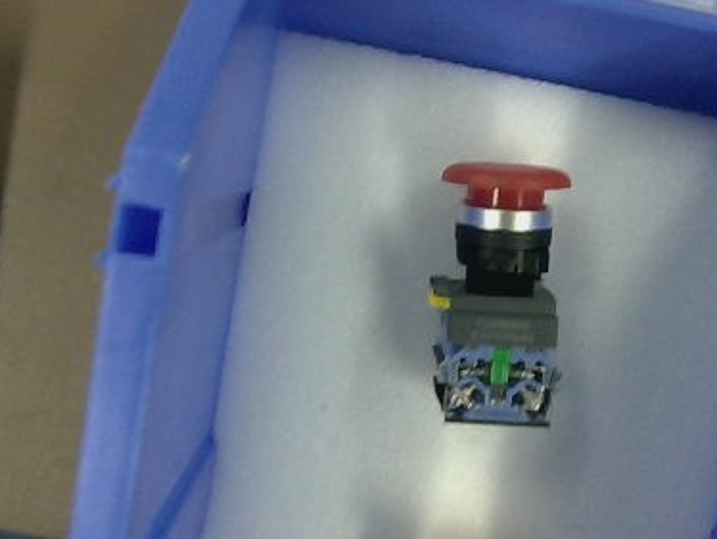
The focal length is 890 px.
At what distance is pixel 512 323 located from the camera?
0.853 ft

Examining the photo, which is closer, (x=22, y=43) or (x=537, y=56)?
(x=537, y=56)

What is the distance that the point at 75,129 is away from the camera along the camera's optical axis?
12.41 inches

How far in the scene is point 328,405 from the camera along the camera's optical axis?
29.8 cm

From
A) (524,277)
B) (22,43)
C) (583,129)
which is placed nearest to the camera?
(524,277)

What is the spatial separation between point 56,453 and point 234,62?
7.07 inches

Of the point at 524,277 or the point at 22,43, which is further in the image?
the point at 22,43

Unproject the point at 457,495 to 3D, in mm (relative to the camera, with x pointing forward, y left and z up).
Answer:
(303, -34, -77)

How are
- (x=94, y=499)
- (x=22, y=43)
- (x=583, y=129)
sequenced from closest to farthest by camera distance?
(x=94, y=499)
(x=583, y=129)
(x=22, y=43)

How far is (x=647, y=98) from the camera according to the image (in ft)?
0.937

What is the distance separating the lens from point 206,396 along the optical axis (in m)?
0.269

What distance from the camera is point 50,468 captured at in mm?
329

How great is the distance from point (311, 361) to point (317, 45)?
103mm

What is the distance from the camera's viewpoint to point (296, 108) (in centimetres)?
28.7

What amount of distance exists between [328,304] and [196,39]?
0.378 feet

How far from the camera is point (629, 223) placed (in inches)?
11.51

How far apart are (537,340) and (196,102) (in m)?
0.125

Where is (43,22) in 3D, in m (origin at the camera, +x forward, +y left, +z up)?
(0.311, 0.108, 0.085)

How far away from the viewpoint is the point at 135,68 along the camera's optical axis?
313 mm

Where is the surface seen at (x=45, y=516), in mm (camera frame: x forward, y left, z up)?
(331, 113, -89)

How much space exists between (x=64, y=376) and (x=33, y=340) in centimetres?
1.7

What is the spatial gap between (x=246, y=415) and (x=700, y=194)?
16.7 cm

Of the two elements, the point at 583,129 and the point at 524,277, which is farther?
the point at 583,129
